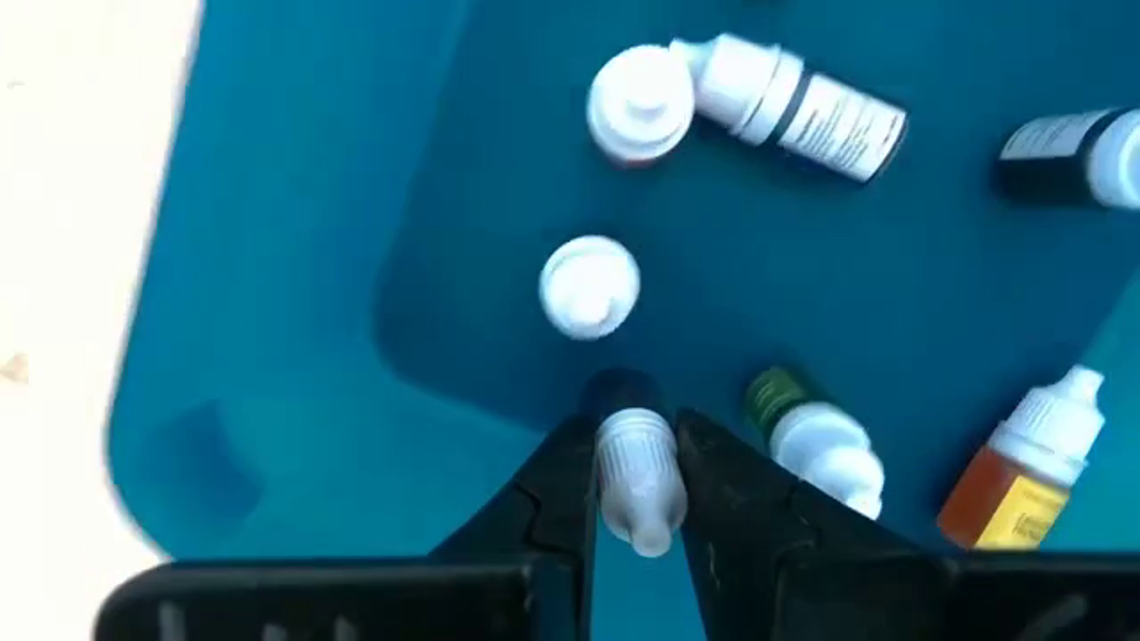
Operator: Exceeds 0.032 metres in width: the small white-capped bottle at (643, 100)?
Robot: No
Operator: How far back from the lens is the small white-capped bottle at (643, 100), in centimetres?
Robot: 9.7 centimetres
